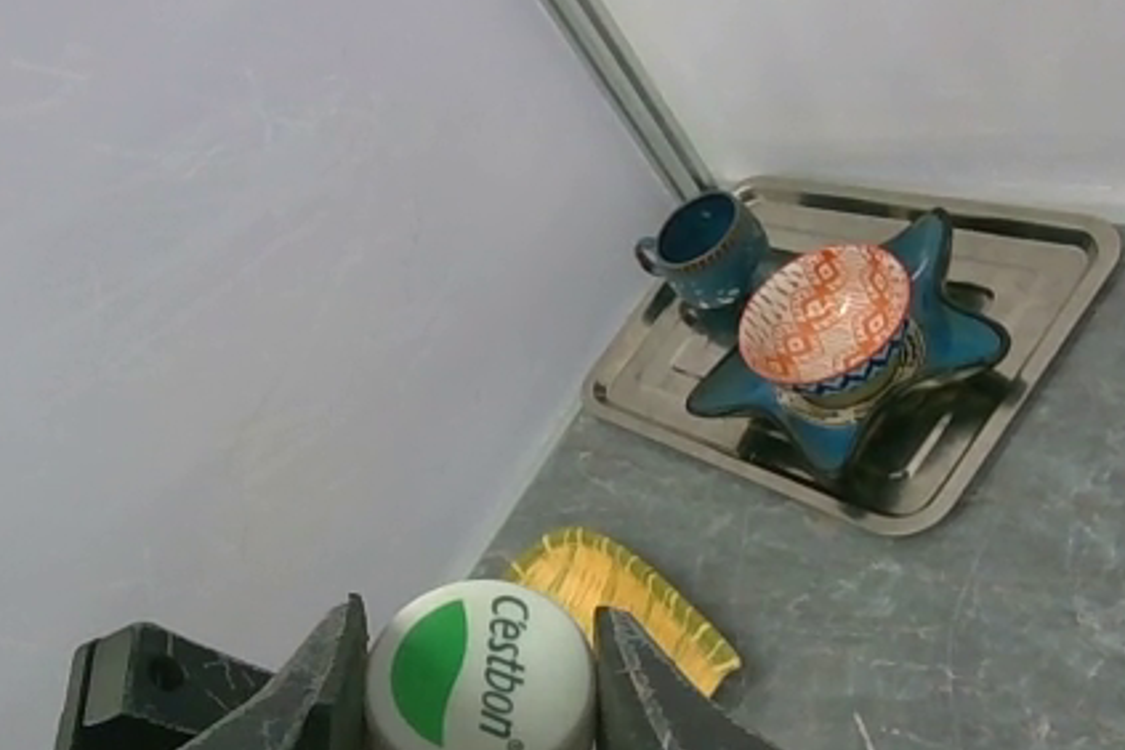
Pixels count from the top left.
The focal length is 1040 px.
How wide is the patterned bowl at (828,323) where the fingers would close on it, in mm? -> Roughly 116 millimeters.
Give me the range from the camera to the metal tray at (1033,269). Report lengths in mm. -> Roughly 693 millimeters.
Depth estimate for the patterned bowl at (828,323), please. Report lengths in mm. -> I'd estimate 708 millimeters.
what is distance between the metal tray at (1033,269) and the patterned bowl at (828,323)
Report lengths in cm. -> Estimated: 13.9 centimeters.
